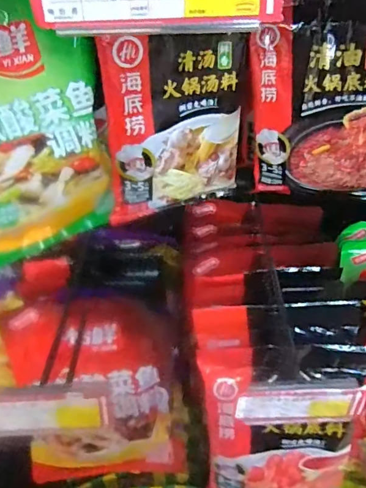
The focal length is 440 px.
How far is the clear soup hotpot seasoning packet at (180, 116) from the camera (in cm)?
43.3
